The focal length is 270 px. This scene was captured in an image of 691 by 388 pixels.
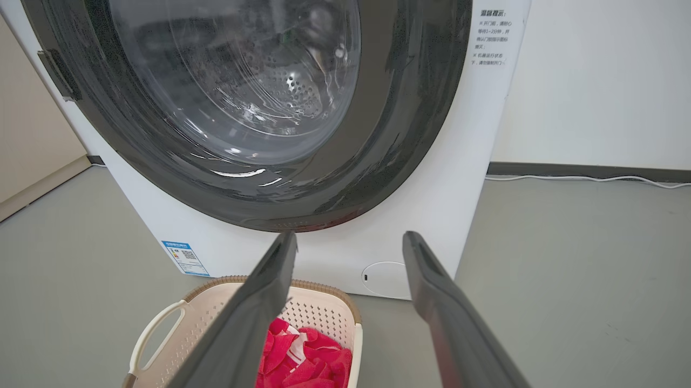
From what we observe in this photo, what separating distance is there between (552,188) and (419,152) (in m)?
0.732

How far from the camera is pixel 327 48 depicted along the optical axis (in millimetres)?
311

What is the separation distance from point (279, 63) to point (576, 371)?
2.095 feet

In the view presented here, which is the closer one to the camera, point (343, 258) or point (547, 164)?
point (343, 258)

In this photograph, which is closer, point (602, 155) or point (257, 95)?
point (257, 95)

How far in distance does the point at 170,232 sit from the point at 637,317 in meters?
0.912

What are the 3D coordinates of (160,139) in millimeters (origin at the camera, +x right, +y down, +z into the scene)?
(-277, -114, 405)

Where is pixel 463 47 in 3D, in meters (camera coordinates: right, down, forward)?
(0.107, -0.151, 0.240)

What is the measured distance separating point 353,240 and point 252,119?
240mm

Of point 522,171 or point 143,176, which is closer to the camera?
point 143,176

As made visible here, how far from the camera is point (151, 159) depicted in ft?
1.355

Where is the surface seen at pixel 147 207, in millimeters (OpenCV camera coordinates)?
(-386, -15, 525)

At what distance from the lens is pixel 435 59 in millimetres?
247

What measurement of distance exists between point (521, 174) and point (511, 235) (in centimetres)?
35.5

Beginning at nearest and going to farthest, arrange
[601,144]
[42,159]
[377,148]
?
1. [377,148]
2. [601,144]
3. [42,159]

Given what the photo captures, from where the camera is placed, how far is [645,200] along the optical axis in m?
0.707

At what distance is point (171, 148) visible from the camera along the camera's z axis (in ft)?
1.338

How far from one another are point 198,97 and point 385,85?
28.4 centimetres

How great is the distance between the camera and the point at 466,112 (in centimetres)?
29.5

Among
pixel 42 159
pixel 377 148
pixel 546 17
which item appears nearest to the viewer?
pixel 377 148

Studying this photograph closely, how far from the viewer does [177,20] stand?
1.095 ft

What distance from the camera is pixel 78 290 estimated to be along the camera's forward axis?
0.696 metres

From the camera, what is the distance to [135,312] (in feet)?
2.043
